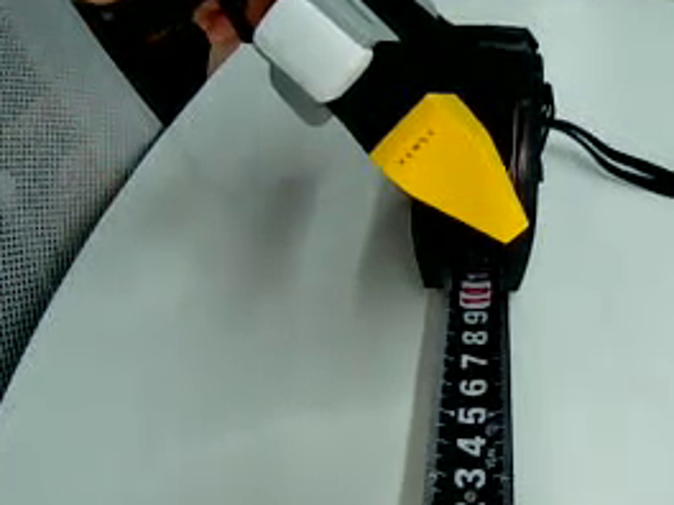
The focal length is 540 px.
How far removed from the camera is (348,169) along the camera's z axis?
10.83 inches

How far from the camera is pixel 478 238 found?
0.19m

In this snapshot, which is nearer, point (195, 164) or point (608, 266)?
point (608, 266)

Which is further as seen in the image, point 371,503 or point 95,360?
point 95,360

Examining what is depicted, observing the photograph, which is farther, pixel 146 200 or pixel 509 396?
pixel 146 200

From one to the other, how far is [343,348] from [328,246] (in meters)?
0.06

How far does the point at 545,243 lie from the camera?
0.704 feet

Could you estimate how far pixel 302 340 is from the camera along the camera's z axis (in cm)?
20.1

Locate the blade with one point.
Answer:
(468, 419)

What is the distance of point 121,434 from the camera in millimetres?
185

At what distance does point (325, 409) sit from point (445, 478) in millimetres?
62

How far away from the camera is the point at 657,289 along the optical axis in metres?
0.19

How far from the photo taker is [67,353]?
0.723 ft

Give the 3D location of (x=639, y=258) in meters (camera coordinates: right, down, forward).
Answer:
(0.125, 0.001, 0.199)

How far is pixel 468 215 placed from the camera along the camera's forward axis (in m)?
0.18

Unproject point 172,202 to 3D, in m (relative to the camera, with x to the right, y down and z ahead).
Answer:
(-0.091, -0.028, 0.285)

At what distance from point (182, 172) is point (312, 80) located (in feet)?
0.48

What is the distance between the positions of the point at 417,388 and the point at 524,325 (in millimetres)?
47
